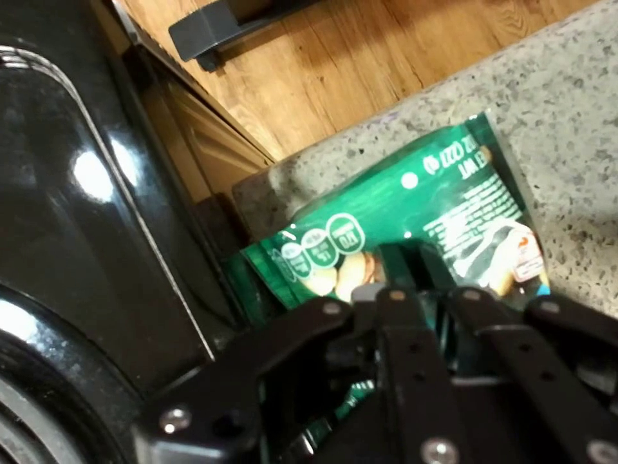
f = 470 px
Is the point at (313, 222) at less than 39 centimeters from the camera?
Yes.
Estimate the distance between the camera and the green snack packet seen at (407, 194). Use centimeters. No need to be exact.
16 centimeters.
How far from the camera would you say the black stove seen at (59, 129) is (centimeters)? No need to be exact.
17 centimeters.
I'm checking: the wood floor seen at (329, 78) further than 50 centimeters from the camera?
Yes.
